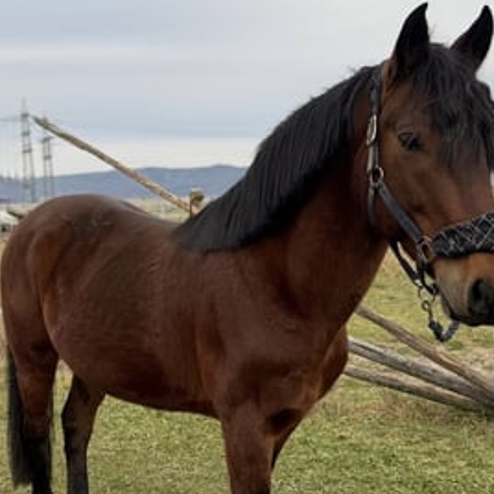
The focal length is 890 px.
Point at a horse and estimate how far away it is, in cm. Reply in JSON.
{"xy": [255, 292], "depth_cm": 257.6}
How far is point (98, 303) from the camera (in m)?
3.125
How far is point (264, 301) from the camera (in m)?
2.556
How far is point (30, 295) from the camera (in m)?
3.507
